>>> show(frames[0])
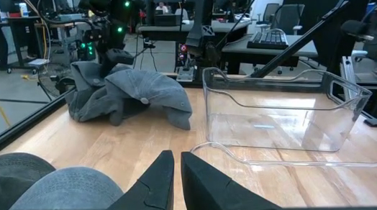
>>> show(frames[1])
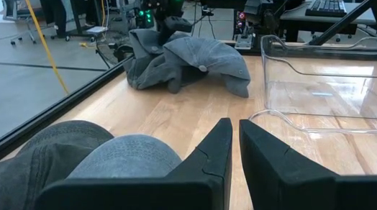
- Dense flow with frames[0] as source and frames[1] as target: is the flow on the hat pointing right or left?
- right
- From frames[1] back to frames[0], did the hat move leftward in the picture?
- yes
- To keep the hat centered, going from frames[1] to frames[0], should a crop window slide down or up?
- down
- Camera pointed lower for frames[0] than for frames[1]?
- no
